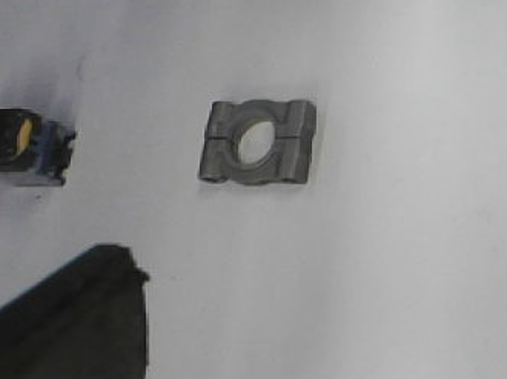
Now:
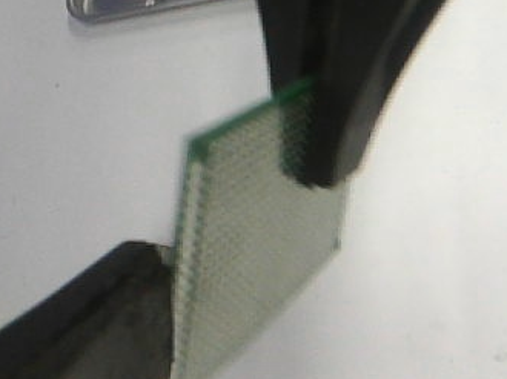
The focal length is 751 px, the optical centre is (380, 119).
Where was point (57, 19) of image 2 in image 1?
out of view
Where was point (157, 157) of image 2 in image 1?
[237, 21]
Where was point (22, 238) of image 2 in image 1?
[107, 84]
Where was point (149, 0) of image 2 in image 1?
out of view
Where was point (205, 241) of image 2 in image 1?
moved
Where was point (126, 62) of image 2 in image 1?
out of view
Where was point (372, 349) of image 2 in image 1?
[415, 227]
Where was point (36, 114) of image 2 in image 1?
out of view
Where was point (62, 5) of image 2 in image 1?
out of view
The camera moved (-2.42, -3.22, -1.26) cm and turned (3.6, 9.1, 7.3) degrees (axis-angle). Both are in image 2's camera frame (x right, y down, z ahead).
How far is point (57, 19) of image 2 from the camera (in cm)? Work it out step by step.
Match in image 1: out of view, so can't triangulate
Depth by eye ≈ 43.6 cm
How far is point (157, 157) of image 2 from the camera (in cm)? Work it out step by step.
Match in image 1: (237, 21)
Lens distortion: small
With the camera's turn undone = (237, 21) rotated by (-3.6, -9.1, -7.3) degrees = (101, 93)
Shift in y = 93 - 157 = -64 px
Pixels from centre = 93 - 119 = -26 px
Depth = (focal length * move down - pixels from centre * move ahead) / shift = (751 * (-3.22) - (-26) * (-1.26)) / (-64) = (-2418.22 - 32.76) / (-64) = -2450.98 / (-64) = 38.3 cm
